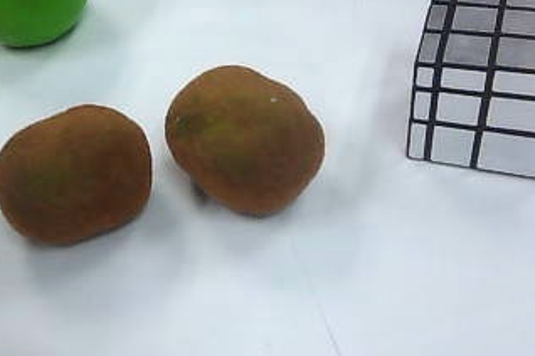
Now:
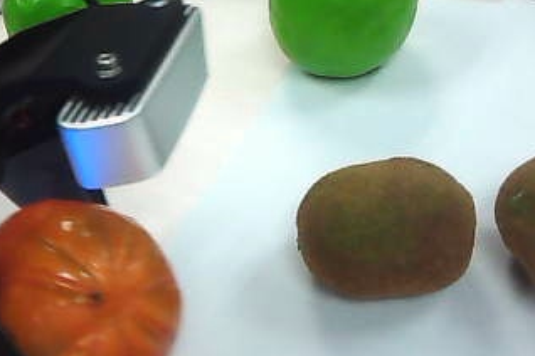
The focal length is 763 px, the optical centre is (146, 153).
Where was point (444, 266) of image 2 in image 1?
[126, 195]
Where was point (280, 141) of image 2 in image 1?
out of view
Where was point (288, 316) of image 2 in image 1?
[4, 277]
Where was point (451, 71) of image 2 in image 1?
[134, 22]
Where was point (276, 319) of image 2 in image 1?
out of view
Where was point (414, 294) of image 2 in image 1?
[111, 228]
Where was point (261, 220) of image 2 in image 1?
out of view
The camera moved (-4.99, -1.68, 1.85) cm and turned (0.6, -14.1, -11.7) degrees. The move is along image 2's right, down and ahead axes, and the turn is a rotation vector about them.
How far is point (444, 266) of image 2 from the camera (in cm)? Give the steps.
In image 1: (126, 195)
Lens distortion: small
With the camera's turn undone = (126, 195) rotated by (-0.6, 14.1, 11.7) degrees = (306, 219)
Parallax in x = 306 - 444 = -138 px
Pixels from centre = 306 - 146 = 160 px
Depth = (focal length * move right - pixels from centre * move ahead) / parallax = (763 * (-4.99) - 160 * 1.85) / (-138) = (-3807.37 - 296) / (-138) = -4103.37 / (-138) = 29.7 cm
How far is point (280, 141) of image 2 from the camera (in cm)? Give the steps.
In image 1: out of view, so can't triangulate
Estimated depth: about 40.9 cm
